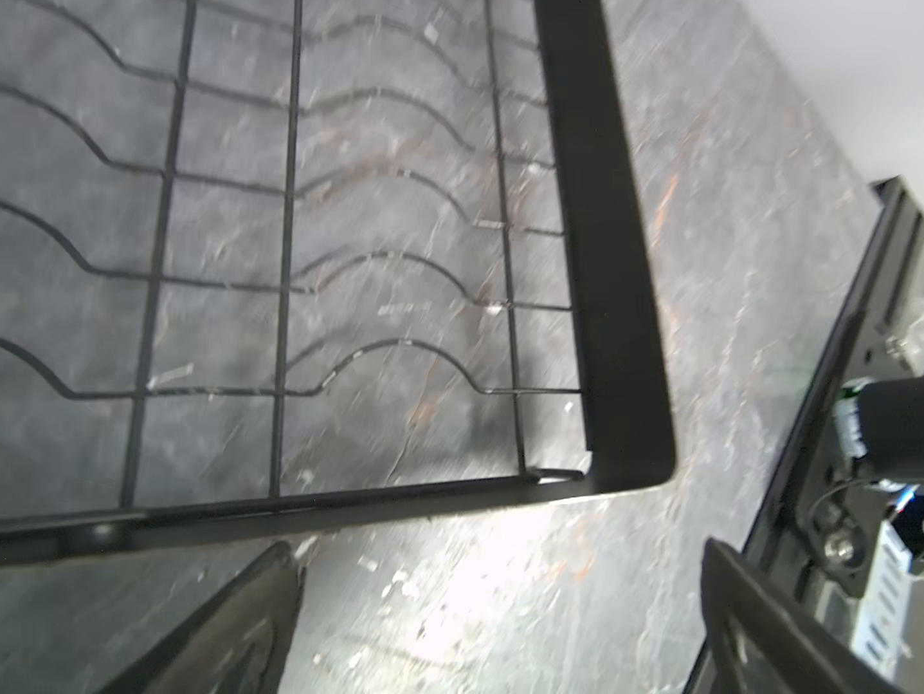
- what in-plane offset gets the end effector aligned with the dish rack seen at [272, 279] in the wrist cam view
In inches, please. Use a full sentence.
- The gripper is lined up with the dish rack seen at [272, 279] once it moves 3.6 in left and 0.9 in up.
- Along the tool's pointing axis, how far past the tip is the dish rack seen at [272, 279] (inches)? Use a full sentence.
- Counting only the direction the gripper points, the dish rack seen at [272, 279] is ahead of the jaw tips by 3.7 in.
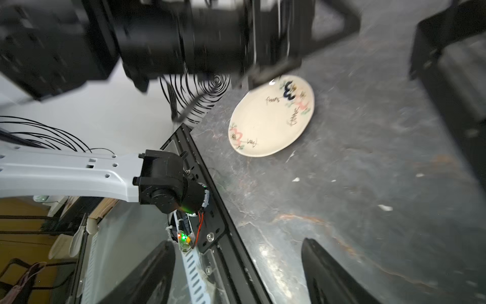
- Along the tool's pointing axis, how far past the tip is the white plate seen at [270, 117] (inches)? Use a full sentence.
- Counting only the direction the gripper points, the white plate seen at [270, 117] is ahead of the jaw tips by 12.3 in.
